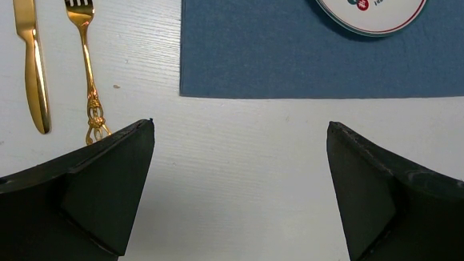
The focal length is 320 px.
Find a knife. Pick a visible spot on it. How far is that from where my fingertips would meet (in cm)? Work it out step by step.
Where the fingertips would meet: at (238, 128), depth ≈ 14.9 cm
Knife: at (24, 3), depth ≈ 31.5 cm
Forward = object depth − fingertip depth = 31.5 − 14.9 = 16.6 cm
Right of the fingertips ≈ -22.4 cm
Down from the fingertips ≈ -10.7 cm
Distance = √(forward² + right² + down²) = √(16.6² + (-22.4)² + (-10.7)²) = 29.9 cm
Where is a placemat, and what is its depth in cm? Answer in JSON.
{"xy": [258, 38], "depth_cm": 37.9}
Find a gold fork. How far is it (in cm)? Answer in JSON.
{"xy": [78, 3], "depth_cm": 32.9}
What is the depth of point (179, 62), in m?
0.36
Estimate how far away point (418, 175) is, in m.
0.08
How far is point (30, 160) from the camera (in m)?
0.31
